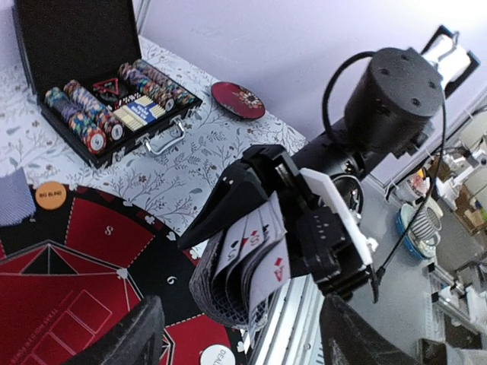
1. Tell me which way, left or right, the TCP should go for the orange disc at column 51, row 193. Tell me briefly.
Left!
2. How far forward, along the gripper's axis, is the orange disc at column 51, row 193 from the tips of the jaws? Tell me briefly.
Approximately 205 mm.
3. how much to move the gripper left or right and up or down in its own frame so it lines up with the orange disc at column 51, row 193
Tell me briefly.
Go 276 mm to the left and 63 mm down.
